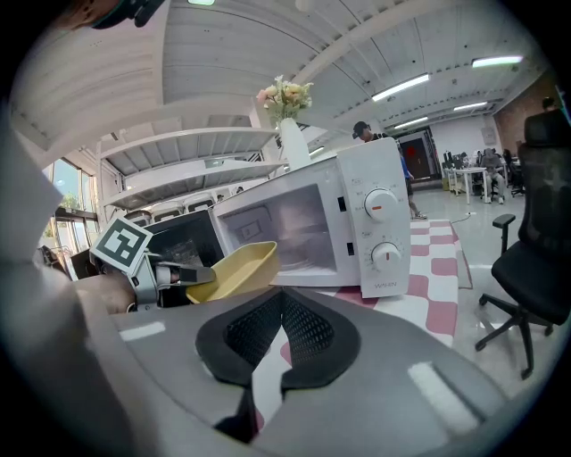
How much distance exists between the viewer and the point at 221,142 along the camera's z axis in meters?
1.310

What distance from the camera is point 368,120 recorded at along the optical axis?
3.048 metres

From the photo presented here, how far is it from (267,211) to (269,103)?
389 millimetres

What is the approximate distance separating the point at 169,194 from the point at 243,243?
133.3cm

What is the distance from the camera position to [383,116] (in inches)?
112.56

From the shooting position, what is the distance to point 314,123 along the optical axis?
273.5 cm

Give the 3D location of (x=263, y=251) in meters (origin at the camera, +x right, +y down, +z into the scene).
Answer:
(-0.043, 0.055, 0.273)

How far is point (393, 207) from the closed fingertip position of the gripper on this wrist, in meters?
0.155

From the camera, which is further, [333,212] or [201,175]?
[201,175]

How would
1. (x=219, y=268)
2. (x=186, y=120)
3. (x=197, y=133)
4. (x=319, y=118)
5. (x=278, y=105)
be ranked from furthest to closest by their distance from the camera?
(x=319, y=118) > (x=186, y=120) > (x=197, y=133) > (x=278, y=105) > (x=219, y=268)

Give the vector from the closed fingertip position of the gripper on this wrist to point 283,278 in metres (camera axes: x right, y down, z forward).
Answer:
(0.004, 0.076, 0.201)

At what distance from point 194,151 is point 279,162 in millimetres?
995

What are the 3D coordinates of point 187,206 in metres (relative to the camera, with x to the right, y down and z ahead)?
(-0.850, -0.158, 1.032)

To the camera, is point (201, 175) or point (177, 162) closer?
point (201, 175)

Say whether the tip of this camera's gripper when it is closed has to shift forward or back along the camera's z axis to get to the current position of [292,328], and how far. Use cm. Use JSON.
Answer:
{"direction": "back", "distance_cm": 2.1}

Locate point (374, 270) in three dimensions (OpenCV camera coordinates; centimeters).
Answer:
(13.6, 6.9, 17.7)

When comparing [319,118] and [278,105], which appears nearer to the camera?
[278,105]

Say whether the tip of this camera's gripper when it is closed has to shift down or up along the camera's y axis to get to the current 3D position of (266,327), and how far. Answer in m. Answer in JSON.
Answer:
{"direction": "down", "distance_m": 0.019}

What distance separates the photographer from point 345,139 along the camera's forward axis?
3.605 m

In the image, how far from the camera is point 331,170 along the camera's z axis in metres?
0.192

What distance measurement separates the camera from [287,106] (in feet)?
1.090

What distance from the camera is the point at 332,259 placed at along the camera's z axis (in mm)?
290

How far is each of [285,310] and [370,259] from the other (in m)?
0.150

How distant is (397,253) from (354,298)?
12.7 cm

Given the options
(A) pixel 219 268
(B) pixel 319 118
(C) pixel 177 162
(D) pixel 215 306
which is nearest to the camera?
(D) pixel 215 306

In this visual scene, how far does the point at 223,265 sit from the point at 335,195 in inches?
9.55

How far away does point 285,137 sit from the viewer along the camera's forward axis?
0.386 meters
